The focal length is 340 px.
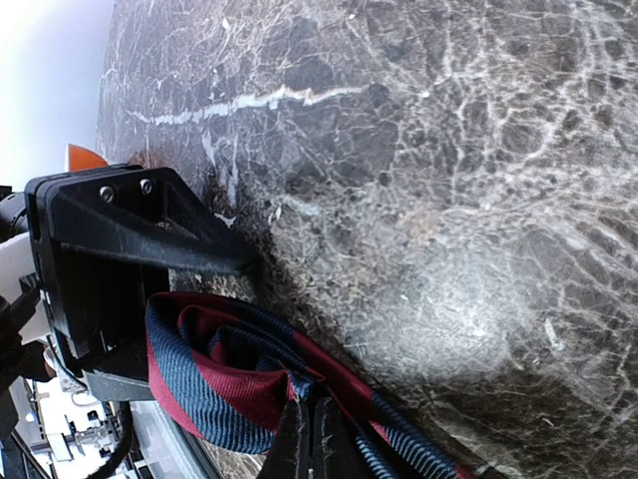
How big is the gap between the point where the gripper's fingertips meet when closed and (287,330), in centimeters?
2.7

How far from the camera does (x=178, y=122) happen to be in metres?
0.170

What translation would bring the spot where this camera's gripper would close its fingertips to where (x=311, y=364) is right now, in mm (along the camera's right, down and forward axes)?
(0, -15, 4)

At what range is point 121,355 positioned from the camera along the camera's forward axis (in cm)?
13.8

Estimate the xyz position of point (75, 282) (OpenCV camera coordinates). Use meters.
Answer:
(-0.098, 0.018, 0.119)

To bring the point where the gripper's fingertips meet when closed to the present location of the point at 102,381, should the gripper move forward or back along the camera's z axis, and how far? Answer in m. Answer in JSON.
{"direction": "forward", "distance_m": 0.030}

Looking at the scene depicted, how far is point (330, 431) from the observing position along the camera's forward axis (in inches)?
2.87

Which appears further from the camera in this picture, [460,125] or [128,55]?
[128,55]

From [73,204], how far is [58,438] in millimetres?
3273

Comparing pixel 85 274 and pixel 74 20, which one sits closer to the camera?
pixel 85 274

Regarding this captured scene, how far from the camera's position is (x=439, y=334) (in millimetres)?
70

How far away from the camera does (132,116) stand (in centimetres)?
25.8

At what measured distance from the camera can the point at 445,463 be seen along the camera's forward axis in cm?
6.7

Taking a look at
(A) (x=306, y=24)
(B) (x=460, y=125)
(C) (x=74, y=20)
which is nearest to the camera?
(B) (x=460, y=125)

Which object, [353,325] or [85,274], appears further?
[85,274]

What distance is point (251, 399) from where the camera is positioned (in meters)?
0.087

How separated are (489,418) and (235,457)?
0.539 feet

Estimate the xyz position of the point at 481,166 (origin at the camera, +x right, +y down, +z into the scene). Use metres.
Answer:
(0.033, -0.014, 0.059)

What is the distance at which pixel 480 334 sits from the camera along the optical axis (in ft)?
0.206

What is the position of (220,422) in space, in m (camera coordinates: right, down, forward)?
(-0.026, 0.053, 0.088)

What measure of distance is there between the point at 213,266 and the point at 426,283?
6.4 centimetres

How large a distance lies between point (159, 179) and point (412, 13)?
0.390 feet

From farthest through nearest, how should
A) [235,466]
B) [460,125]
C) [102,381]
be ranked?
[235,466], [102,381], [460,125]

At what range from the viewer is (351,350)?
9.2 cm

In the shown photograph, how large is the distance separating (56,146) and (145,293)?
517 mm

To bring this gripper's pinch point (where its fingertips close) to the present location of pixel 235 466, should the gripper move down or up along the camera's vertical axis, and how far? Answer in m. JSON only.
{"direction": "down", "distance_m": 0.085}

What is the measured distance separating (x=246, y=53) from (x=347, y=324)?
0.337 feet
